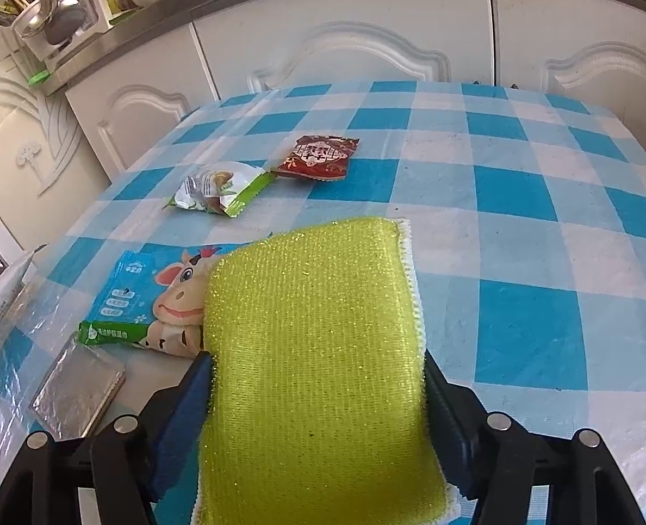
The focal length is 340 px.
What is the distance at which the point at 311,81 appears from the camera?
41.9 cm

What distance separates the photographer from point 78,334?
17.0cm

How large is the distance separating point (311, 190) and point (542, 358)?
178mm

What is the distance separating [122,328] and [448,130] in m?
0.287

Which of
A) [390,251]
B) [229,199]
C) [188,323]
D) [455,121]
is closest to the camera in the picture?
[390,251]

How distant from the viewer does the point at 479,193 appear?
20.0 centimetres

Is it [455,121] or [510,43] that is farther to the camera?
[510,43]

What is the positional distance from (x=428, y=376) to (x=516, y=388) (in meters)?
0.055

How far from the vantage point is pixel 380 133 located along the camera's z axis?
0.279 metres

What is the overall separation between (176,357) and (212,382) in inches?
2.57

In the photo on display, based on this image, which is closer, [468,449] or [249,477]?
[468,449]

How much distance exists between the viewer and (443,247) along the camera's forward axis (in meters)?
0.174

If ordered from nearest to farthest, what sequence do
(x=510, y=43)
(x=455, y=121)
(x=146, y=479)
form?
(x=146, y=479) → (x=455, y=121) → (x=510, y=43)

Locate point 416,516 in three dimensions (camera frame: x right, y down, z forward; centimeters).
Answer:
(2.8, 7.4, 7.5)

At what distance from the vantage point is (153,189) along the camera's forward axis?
0.955ft

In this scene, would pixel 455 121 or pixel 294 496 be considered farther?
pixel 455 121

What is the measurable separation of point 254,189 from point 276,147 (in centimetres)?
8.6

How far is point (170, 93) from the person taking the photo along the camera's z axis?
0.476m

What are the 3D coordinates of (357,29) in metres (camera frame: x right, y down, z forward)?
(0.045, -0.294, 0.347)

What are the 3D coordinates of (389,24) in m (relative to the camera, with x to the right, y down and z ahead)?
(0.083, -0.294, 0.332)

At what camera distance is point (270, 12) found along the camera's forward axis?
0.351 m

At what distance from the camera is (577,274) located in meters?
0.143

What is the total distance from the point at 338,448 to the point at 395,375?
0.027 meters
